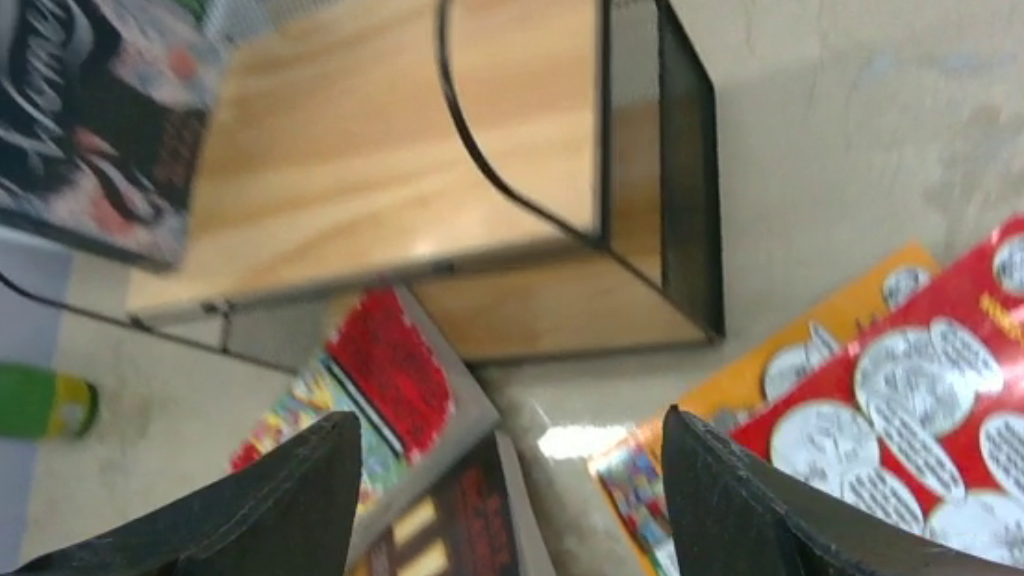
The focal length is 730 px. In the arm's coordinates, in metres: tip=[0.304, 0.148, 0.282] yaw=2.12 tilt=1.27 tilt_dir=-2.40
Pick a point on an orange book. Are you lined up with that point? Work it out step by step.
Orange book: at (778, 363)
Where the gripper would land, going straight down: (790, 523)
Gap right in the image: about 0.009 m
Gap up in the image: about 0.073 m
Image right, in the arm's axes = (cos(yaw), sin(yaw)) = (cos(2.12), sin(2.12)) = (-0.522, 0.853)
Image up, in the arm's axes = (-sin(yaw), cos(yaw)) = (-0.853, -0.522)
Move = gap right * image right + gap up * image up = 0.009 * (-0.522, 0.853) + 0.073 * (-0.853, -0.522) = (-0.067, -0.030) m
Target = tip + move = (0.304, 0.148) + (-0.067, -0.030) = (0.237, 0.118) m
Length of the move = sqrt((-0.067)^2 + (-0.030)^2) = 0.073 m
Lined up (within 0.02 m)? 0.073 >= 0.02, so no
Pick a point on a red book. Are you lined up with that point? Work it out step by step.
Red book: at (947, 423)
Where the gripper would land, going straight down: (790, 523)
Gap right in the image: about 0.076 m
Gap up in the image: about 0.032 m
Image right, in the arm's axes = (cos(yaw), sin(yaw)) = (cos(2.12), sin(2.12)) = (-0.522, 0.853)
Image up, in the arm's axes = (-sin(yaw), cos(yaw)) = (-0.853, -0.522)
Move = gap right * image right + gap up * image up = 0.076 * (-0.522, 0.853) + 0.032 * (-0.853, -0.522) = (-0.067, 0.048) m
Target = tip + move = (0.304, 0.148) + (-0.067, 0.048) = (0.237, 0.196) m
Length of the move = sqrt((-0.067)^2 + 0.048^2) = 0.082 m
Lined up (within 0.02 m)? 0.082 >= 0.02, so no
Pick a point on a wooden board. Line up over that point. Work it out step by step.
Wooden board: at (337, 173)
Where the gripper would land, going straight down: (790, 523)
Gap right in the image: about -0.145 m
Gap up in the image: about 0.151 m
Image right, in the arm's axes = (cos(yaw), sin(yaw)) = (cos(2.12), sin(2.12)) = (-0.522, 0.853)
Image up, in the arm's axes = (-sin(yaw), cos(yaw)) = (-0.853, -0.522)
Move = gap right * image right + gap up * image up = -0.145 * (-0.522, 0.853) + 0.151 * (-0.853, -0.522) = (-0.053, -0.203) m
Target = tip + move = (0.304, 0.148) + (-0.053, -0.203) = (0.251, -0.055) m
Length of the move = sqrt((-0.053)^2 + (-0.203)^2) = 0.210 m
Lined up to begin with (within 0.02 m)? 0.210 >= 0.02, so no
